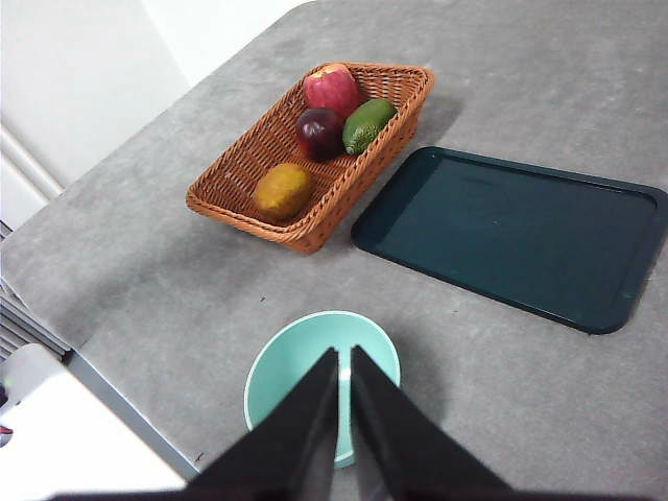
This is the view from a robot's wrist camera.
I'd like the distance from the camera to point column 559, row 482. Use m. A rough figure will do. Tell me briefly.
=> Measured from the camera, point column 559, row 482 is 0.31 m away.
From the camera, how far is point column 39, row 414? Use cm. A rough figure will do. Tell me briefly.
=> The estimated depth of point column 39, row 414 from the camera is 47 cm.
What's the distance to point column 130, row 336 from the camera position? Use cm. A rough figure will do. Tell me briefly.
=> From where the picture was taken, point column 130, row 336 is about 50 cm away.
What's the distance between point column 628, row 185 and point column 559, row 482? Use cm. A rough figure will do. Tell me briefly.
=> Between point column 628, row 185 and point column 559, row 482, the distance is 27 cm.
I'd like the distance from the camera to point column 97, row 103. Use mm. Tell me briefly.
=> Measured from the camera, point column 97, row 103 is 1328 mm away.
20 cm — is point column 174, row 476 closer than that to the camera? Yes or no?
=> no
